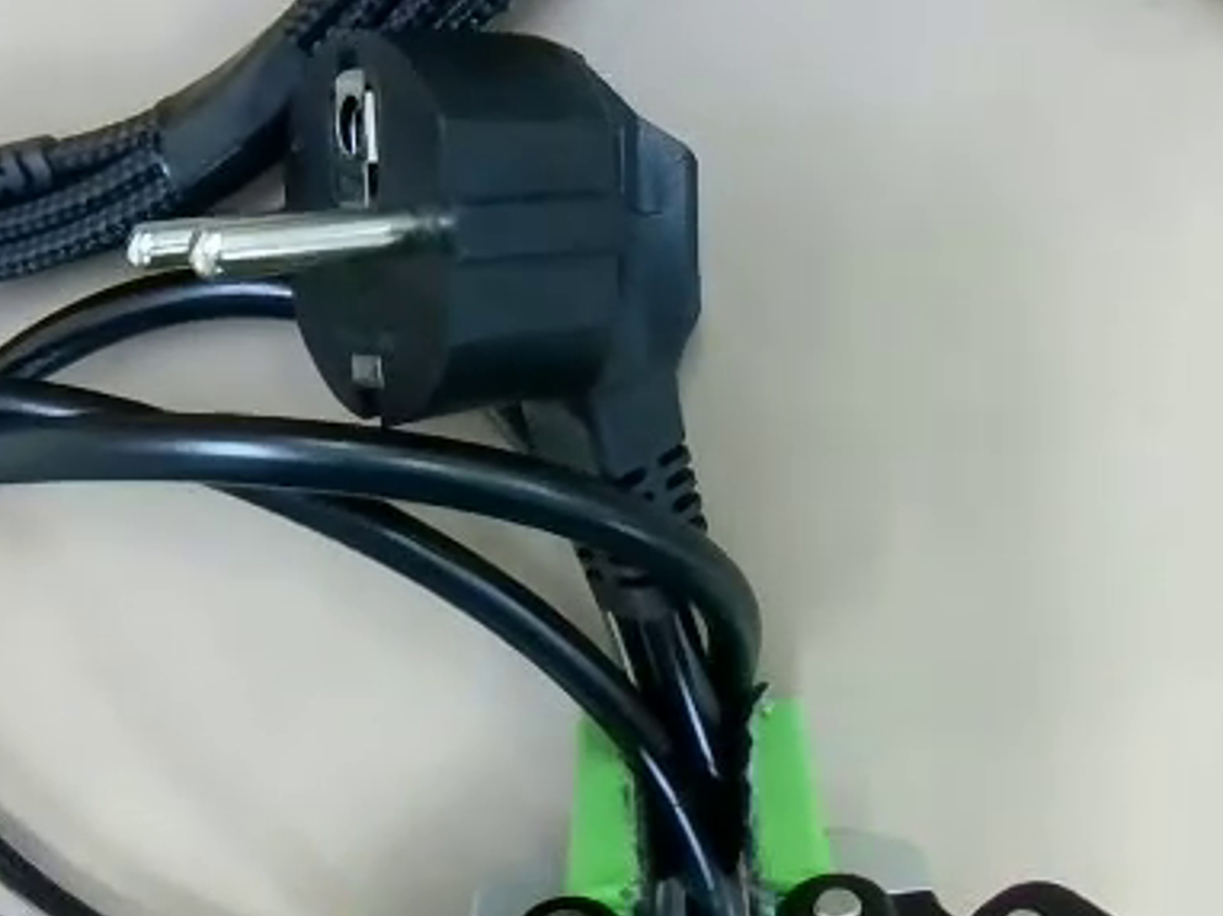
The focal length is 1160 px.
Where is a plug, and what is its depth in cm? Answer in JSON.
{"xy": [481, 241], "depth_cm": 10.0}
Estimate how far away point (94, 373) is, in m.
0.15
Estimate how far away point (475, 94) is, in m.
0.10
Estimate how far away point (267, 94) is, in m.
0.12
